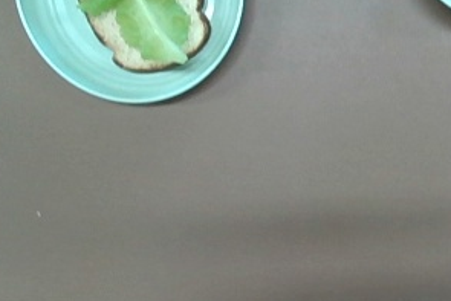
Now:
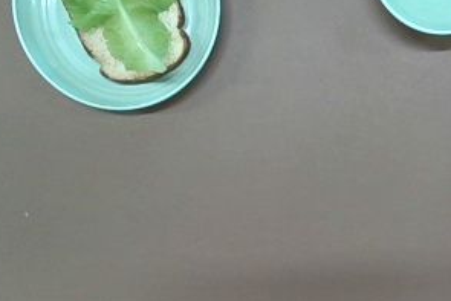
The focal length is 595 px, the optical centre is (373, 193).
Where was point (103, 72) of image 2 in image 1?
[116, 60]
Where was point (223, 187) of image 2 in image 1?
[250, 184]
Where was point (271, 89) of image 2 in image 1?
[300, 78]
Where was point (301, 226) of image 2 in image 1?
[334, 226]
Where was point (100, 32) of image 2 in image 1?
[112, 17]
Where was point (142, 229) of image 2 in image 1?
[163, 230]
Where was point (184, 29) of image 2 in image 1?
[203, 12]
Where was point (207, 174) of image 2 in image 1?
[231, 171]
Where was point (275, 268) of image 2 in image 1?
[306, 269]
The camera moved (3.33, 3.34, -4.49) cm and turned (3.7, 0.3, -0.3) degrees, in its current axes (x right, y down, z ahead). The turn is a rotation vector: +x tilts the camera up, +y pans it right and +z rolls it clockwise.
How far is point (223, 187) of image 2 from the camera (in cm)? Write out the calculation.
Match in image 1: (250, 184)
Lens distortion: small
Corrected for the turn = (250, 184) rotated by (-3.7, -0.3, 0.3) degrees = (247, 222)
Parallax in y = 222 − 187 = 35 px
Pixels from centre = 222 − 193 = 29 px
Depth = (focal length × move down − pixels from centre × move ahead) ÷ parallax = (595 × 3.34 − 29 × (-4.49)) ÷ 35 = (1987.3 − (-130.21)) ÷ 35 = 2117.51 ÷ 35 = 60.5 cm
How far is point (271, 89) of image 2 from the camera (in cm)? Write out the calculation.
Match in image 1: (300, 78)
Lens distortion: small
Corrected for the turn = (300, 78) rotated by (-3.7, -0.3, 0.3) degrees = (298, 117)
Parallax in y = 117 − 89 = 28 px
Pixels from centre = 117 − 193 = -76 px
Depth = (focal length × move down − pixels from centre × move ahead) ÷ parallax = (595 × 3.34 − (-76) × (-4.49)) ÷ 28 = (1987.3 − 341.24) ÷ 28 = 1646.06 ÷ 28 = 58.8 cm
